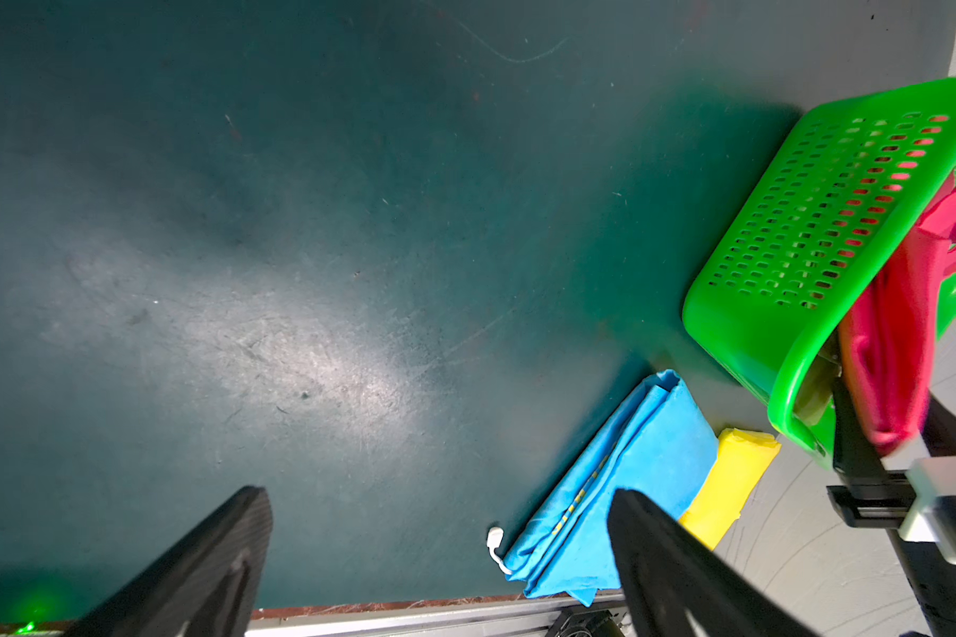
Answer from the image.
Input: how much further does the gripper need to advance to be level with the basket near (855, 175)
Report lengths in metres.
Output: 0.179
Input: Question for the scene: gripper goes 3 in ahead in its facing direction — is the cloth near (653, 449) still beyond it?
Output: Yes.
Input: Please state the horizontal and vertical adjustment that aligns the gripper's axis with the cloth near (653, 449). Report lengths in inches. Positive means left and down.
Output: [-7.8, 6.8]
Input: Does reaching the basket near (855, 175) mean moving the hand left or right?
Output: right
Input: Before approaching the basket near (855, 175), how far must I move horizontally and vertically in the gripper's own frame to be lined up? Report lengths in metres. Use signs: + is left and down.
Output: [-0.267, -0.057]
